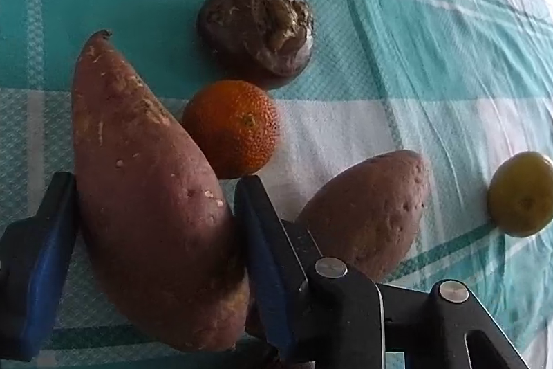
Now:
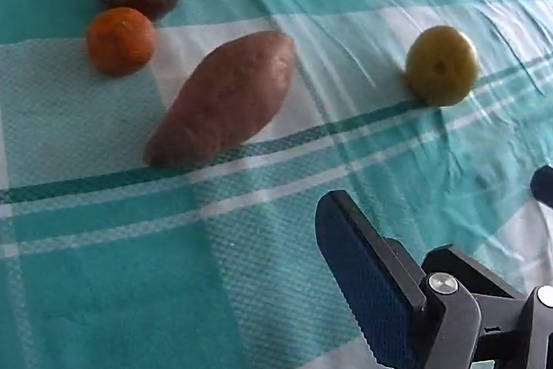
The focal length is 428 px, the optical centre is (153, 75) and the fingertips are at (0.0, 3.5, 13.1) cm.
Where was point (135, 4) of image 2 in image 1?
[256, 75]
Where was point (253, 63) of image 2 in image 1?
[399, 217]
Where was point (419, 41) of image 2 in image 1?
[513, 165]
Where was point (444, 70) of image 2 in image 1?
[530, 206]
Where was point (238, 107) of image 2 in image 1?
[372, 273]
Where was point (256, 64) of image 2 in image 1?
[403, 218]
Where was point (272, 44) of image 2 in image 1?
[418, 185]
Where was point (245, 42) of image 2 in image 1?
[388, 175]
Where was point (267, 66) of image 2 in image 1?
[412, 221]
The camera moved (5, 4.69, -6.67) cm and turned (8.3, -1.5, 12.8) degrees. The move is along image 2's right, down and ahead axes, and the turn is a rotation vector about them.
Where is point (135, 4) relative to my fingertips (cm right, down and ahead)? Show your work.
Match in image 1: (256, 75)
Lens distortion: small
With the camera's turn undone = (256, 75) rotated by (-8.3, 1.5, -12.8) degrees = (273, 113)
Shift in x = 273 - 135 = 138 px
Pixels from centre = 273 - 153 = 120 px
Depth = (focal length * move right - pixels from centre * move ahead) / shift = (428 * 5 - 120 * (-6.67)) / 138 = (2140 - (-800.4)) / 138 = 2940.4 / 138 = 21.3 cm
Right of the camera = (x - centre x) * depth / focal length = (135 - 153) * 21.3 / 428 = -0.9 cm
Down from the camera = (y - centre y) * depth / focal length = (4 - 75) * 21.3 / 428 = -3.5 cm
Offset = (right, down, depth) - fingertips = (-0.9, -3.5, 21.3) - (0.0, 3.5, 13.1) = (-0.9, -7.0, 8.2) cm
Between the fingers? no
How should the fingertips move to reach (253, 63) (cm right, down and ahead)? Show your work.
Match in image 1: (399, 217)
Lens distortion: too large to triangulate
Estimated depth ≈ 17.3 cm
Right of the camera = (x - centre x) * depth / focal length = (253 - 153) * 17.3 / 428 = 4.0 cm
Down from the camera = (y - centre y) * depth / focal length = (63 - 75) * 17.3 / 428 = -0.5 cm
Offset = (right, down, depth) - fingertips = (4.0, -0.5, 17.3) - (0.0, 3.5, 13.1) = (4.0, -4.0, 4.2) cm
Between the fingers? no
